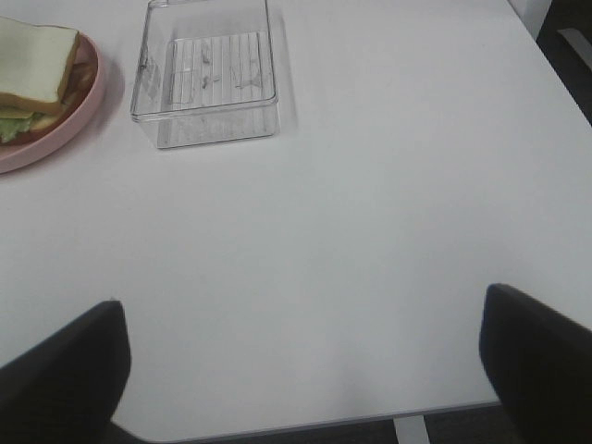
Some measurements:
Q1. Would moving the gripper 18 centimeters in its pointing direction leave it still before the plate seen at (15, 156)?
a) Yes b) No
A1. a) Yes

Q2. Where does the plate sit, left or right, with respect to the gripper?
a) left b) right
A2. a) left

